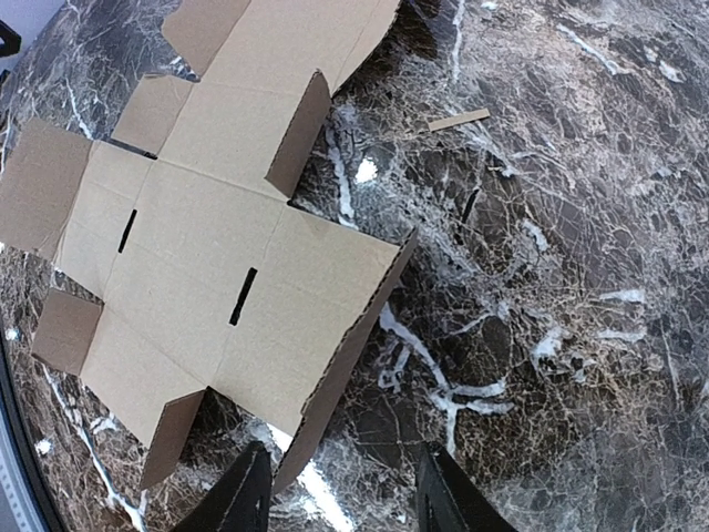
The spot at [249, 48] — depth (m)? 0.216 meters.
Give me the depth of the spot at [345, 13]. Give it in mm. The spot at [345, 13] sits about 197 millimeters away.
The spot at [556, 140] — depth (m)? Somewhere near 0.150 meters.
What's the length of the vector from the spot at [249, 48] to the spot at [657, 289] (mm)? Close to 266 millimeters.
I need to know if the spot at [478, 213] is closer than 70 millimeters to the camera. no
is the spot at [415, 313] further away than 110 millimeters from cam yes
